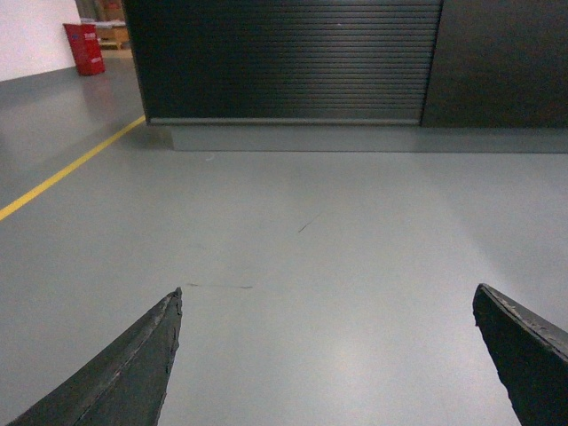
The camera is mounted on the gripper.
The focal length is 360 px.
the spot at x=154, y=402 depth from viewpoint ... 0.3 ft.
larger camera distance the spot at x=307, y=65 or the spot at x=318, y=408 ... The spot at x=307, y=65.
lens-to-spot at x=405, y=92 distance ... 5.3 ft.
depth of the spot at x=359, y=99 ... 5.4 ft.
